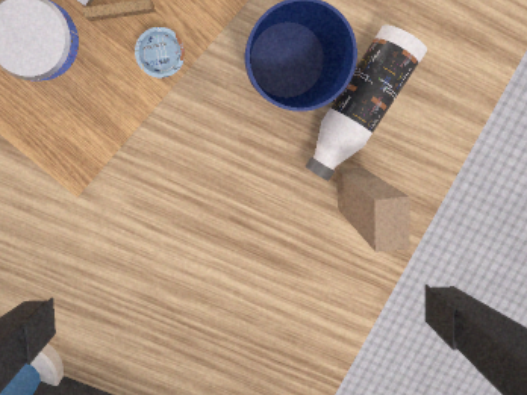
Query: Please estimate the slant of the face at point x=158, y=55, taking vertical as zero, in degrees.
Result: 90
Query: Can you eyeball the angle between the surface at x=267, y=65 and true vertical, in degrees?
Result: 90
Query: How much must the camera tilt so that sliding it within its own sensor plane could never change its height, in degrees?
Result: 16
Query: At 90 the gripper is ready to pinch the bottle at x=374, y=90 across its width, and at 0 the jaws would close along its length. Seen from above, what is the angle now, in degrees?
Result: 57
